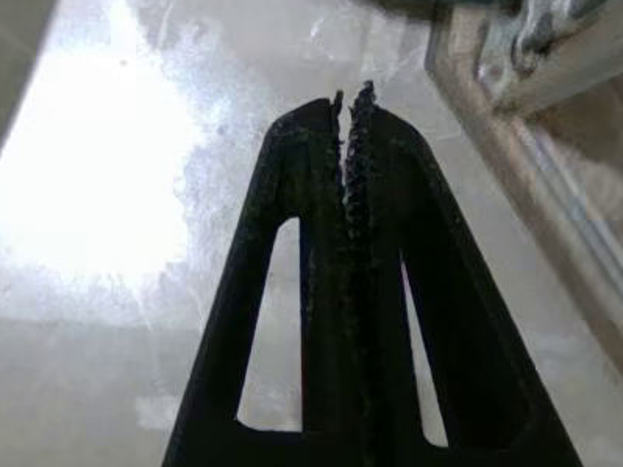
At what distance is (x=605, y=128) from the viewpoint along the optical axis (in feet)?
1.947

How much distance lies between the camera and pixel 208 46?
61.7cm

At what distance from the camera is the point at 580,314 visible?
632 mm

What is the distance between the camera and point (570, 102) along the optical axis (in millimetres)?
587

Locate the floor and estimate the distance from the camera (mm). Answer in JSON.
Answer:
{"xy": [111, 138], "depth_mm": 607}

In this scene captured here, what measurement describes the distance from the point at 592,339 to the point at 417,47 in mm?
210

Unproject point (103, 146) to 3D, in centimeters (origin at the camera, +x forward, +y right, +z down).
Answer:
(60.6, -12.8, -5.5)

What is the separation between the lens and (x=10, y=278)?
595 millimetres

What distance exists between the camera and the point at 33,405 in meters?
0.591

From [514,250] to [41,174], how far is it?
294 millimetres

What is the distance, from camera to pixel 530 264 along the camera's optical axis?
63.2cm

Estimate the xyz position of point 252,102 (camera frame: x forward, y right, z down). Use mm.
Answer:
(617, -38, -82)

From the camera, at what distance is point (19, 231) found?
23.50 inches

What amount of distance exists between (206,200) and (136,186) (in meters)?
0.044

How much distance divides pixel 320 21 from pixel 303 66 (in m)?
0.031
